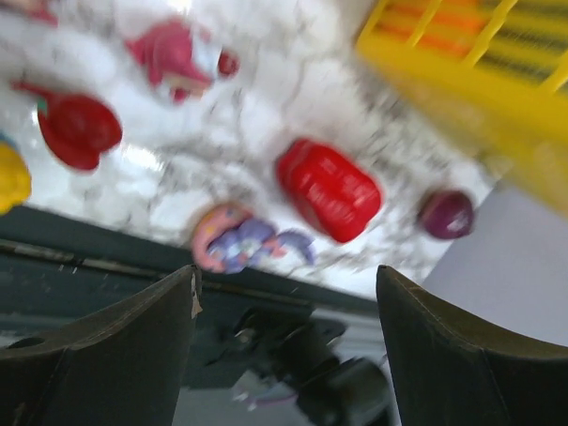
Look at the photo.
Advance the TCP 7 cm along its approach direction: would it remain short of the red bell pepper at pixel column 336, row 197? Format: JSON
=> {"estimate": true}
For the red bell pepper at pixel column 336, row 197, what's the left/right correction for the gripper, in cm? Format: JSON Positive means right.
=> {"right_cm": 3.3}
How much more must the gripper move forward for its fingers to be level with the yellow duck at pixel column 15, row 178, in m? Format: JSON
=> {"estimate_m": 0.042}
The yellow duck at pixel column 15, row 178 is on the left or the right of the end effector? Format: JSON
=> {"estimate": "left"}
